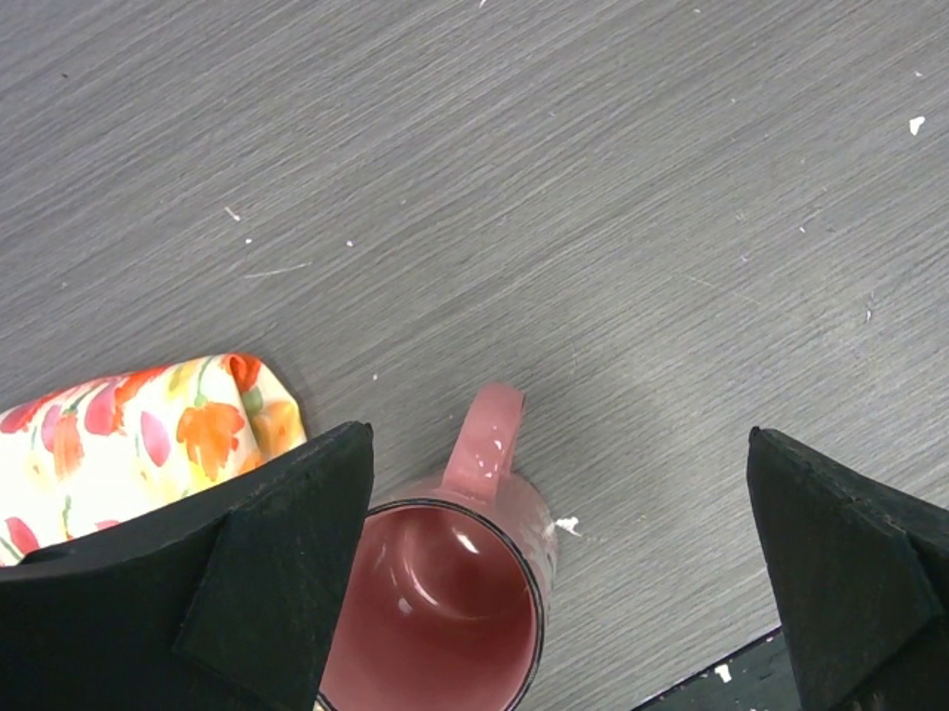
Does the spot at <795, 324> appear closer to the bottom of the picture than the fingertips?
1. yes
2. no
2
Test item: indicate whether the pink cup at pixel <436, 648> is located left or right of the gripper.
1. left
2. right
1
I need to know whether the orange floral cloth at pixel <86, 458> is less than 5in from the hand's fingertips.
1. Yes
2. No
2
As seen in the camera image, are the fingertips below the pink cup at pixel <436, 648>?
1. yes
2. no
2
